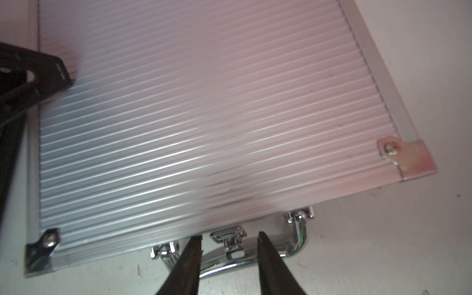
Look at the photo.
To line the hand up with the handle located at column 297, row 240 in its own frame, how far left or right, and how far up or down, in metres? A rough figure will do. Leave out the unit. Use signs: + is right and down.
[0.05, 0.03]
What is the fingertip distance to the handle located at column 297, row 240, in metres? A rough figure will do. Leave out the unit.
0.07
